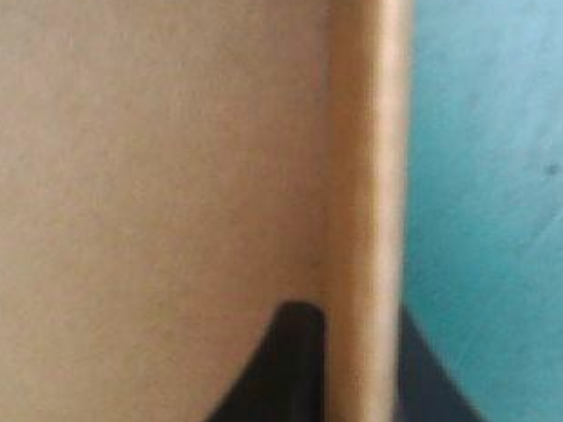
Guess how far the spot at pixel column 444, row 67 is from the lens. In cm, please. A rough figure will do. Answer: 17 cm
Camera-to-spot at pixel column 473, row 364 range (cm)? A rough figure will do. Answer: 17 cm
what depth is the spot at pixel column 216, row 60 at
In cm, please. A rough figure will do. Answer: 17 cm
